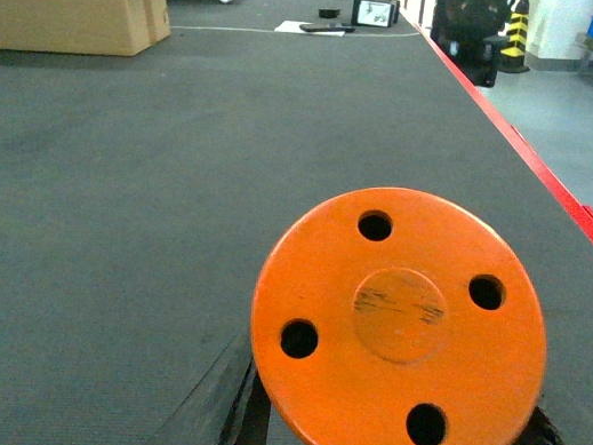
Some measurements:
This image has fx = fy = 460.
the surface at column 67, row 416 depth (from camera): 32.0 centimeters
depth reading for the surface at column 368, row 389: 6.6 centimeters
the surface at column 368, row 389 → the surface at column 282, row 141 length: 67.1 centimeters
